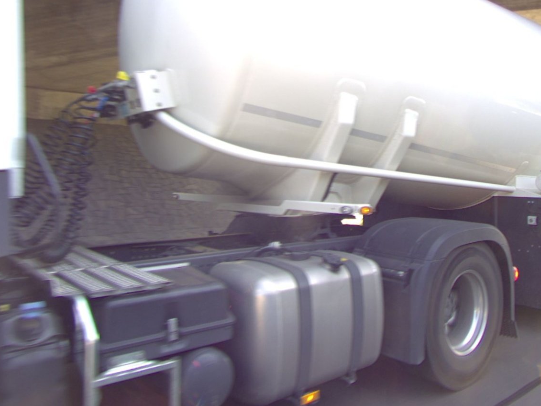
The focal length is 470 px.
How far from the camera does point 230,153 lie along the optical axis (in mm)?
3512

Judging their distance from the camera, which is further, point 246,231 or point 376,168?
point 246,231

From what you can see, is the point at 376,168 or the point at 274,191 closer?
the point at 376,168

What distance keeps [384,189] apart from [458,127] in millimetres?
779

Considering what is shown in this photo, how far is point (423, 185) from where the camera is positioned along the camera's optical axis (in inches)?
167

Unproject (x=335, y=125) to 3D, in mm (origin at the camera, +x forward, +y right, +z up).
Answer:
(3193, 448, 511)

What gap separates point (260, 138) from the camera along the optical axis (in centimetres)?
305

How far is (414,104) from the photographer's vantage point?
11.2 feet

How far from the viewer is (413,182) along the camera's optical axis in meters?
3.86

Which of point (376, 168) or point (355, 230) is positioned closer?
point (376, 168)

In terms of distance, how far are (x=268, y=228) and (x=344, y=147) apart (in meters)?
1.81

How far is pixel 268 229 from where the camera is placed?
4.99m

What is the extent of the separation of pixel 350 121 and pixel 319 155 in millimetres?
296

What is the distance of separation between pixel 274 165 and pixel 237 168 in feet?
1.01

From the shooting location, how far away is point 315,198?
3.82 m

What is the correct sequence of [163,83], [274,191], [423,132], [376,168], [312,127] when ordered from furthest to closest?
[274,191] > [423,132] > [376,168] > [312,127] > [163,83]

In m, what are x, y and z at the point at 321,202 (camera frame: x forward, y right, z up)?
(3.57, 0.39, 0.00)

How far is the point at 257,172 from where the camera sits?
3.47m

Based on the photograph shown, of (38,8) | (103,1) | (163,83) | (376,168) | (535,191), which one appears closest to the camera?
(38,8)

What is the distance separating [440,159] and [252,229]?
2109 millimetres

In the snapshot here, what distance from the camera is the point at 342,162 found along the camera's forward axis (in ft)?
10.5

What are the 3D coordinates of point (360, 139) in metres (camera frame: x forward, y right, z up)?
(3.38, 0.65, 0.45)

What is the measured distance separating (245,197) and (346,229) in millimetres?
1160
